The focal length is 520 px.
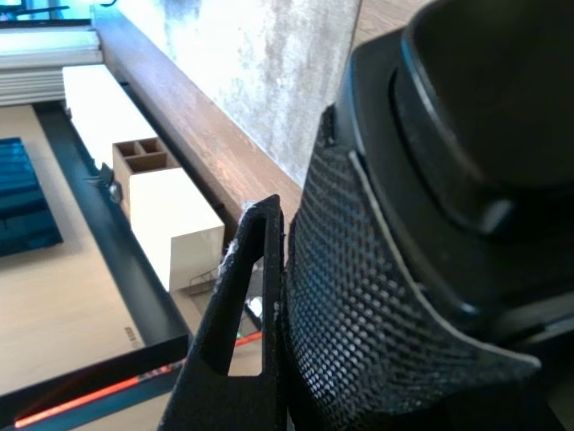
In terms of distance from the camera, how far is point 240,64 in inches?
95.26

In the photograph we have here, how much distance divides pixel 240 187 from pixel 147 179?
559 mm

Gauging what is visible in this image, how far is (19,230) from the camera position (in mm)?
2911

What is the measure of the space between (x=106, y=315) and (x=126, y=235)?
25.56 inches

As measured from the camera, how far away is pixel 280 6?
204.9cm

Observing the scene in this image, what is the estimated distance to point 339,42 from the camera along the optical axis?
1.807 meters

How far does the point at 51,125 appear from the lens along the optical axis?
12.644 ft

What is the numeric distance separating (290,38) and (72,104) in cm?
217.6

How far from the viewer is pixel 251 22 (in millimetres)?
2264

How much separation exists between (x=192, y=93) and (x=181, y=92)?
0.159m

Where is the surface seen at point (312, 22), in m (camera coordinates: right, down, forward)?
(0.089, -0.706, 1.906)

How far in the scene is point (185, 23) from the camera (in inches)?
110.49

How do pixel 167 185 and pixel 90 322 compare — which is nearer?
pixel 90 322

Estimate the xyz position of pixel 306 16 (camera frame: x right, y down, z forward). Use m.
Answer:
(0.069, -0.734, 1.927)

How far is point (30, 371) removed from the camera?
225.2 centimetres

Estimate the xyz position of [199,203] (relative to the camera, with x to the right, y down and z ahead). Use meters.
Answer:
(-0.479, -0.067, 2.788)

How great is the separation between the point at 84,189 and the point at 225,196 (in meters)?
1.115

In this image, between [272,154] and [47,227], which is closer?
[272,154]

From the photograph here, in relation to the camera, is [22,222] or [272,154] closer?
[272,154]

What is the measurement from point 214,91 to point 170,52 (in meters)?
0.569

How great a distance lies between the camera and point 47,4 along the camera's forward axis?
4.612m
